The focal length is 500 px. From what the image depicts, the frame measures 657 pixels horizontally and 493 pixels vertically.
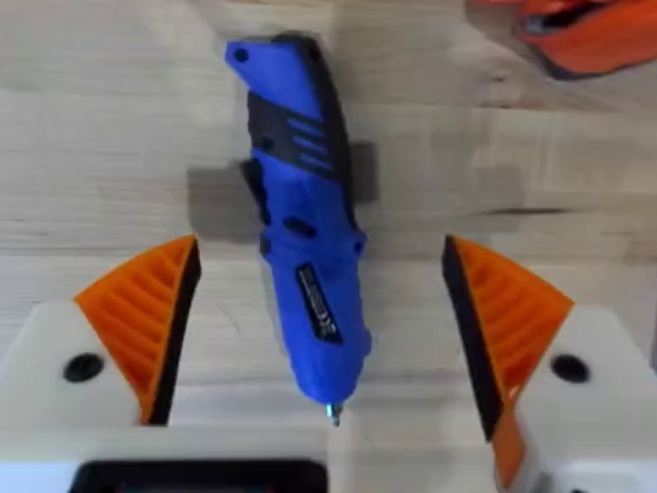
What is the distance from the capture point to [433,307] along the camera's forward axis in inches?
12.50

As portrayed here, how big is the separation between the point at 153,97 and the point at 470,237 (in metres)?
0.19

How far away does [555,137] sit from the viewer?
11.14 inches

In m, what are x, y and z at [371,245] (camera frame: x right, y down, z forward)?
(0.025, 0.000, 0.297)

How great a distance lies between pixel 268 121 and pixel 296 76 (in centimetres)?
2.4

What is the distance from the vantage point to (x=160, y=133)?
26.2cm

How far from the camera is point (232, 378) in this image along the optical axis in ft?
1.06

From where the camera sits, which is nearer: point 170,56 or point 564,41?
point 564,41

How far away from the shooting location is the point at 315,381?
279 millimetres

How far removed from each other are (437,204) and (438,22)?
98 millimetres

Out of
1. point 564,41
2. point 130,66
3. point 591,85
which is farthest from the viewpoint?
point 591,85

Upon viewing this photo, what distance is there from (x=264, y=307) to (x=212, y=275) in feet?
0.12

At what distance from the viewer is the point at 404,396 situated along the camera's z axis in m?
0.34

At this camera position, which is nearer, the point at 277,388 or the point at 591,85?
the point at 591,85

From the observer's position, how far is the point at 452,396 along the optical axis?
346 millimetres

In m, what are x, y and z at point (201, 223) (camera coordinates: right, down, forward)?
(-0.072, -0.013, 0.282)

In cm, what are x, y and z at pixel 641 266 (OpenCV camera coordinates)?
(19.8, 1.3, 32.1)

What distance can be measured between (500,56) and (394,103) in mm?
60

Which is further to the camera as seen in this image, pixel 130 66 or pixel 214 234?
pixel 214 234

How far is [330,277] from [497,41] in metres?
0.15

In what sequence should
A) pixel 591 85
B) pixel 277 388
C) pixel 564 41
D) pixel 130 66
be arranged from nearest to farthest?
pixel 564 41
pixel 130 66
pixel 591 85
pixel 277 388

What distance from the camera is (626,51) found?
213 mm

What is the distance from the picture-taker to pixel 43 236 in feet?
0.91
